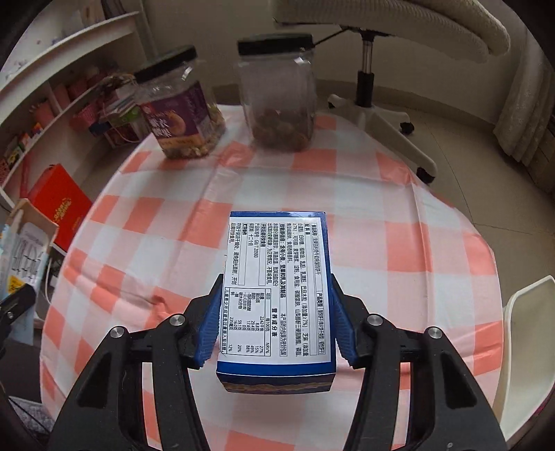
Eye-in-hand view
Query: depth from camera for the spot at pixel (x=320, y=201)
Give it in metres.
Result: 0.229 m.
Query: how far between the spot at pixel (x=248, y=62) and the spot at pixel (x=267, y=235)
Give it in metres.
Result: 0.209 m.
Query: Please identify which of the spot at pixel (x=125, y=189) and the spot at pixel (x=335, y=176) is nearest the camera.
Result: The spot at pixel (x=335, y=176).
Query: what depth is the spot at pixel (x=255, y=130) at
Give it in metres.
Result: 0.281 m.
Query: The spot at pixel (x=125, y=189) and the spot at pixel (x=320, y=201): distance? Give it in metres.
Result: 0.314 m.
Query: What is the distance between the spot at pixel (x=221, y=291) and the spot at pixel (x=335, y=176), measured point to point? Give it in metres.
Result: 0.199 m.
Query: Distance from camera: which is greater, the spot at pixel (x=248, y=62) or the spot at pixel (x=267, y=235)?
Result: The spot at pixel (x=248, y=62).
